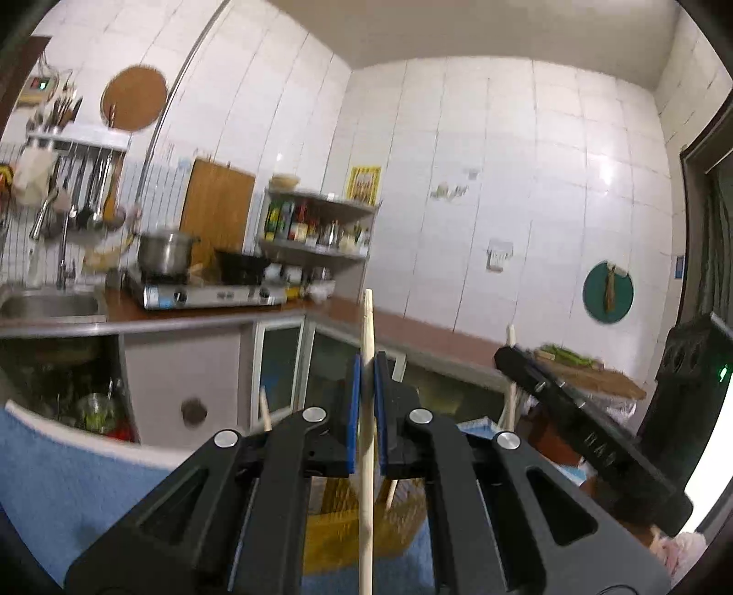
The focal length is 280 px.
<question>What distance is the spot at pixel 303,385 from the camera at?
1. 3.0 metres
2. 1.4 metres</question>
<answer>2</answer>
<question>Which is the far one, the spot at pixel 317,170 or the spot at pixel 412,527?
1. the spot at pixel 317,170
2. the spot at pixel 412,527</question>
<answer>1</answer>
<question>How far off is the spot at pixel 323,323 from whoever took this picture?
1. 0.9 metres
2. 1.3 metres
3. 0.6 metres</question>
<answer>2</answer>
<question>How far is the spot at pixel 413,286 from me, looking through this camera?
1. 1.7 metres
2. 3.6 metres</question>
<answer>1</answer>
